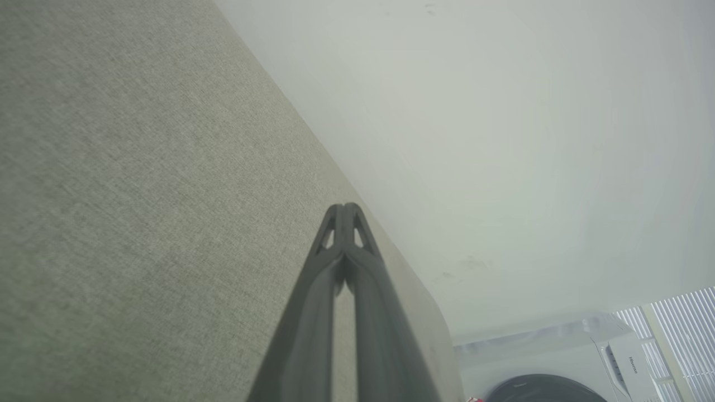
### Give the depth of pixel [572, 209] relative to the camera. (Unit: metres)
0.732 metres

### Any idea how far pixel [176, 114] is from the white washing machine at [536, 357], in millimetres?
1359 millimetres

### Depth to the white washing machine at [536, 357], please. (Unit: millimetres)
1023 millimetres

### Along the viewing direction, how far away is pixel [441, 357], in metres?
0.467 metres

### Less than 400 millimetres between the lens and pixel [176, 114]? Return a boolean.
True

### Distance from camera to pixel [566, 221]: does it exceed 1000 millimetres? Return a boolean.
False

